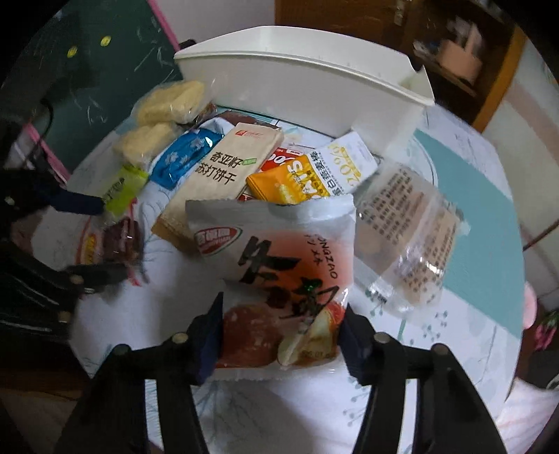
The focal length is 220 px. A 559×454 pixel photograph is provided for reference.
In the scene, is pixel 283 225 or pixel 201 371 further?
pixel 283 225

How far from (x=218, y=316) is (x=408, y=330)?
12.9 cm

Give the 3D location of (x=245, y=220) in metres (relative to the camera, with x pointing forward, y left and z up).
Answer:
(0.082, 0.013, 0.008)

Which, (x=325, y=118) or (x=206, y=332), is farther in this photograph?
(x=325, y=118)

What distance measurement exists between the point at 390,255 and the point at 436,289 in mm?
40

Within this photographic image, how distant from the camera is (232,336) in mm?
88

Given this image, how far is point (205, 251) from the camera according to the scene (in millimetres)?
87

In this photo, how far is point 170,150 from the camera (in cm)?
17.3

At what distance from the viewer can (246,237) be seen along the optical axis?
0.273 ft

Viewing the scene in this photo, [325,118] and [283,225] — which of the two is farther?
[325,118]

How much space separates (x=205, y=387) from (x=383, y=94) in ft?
0.837

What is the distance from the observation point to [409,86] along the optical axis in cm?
23.9

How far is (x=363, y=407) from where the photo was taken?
0.103m

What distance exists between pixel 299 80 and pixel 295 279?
0.595 feet

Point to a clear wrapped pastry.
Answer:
(412, 234)

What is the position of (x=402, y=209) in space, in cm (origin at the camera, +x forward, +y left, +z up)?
(11.8, -7.7, 1.9)

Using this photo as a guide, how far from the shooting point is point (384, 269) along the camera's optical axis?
11.3 centimetres

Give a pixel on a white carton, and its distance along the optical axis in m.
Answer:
[303,81], 0.159 m

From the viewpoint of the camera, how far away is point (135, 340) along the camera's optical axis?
0.393 feet
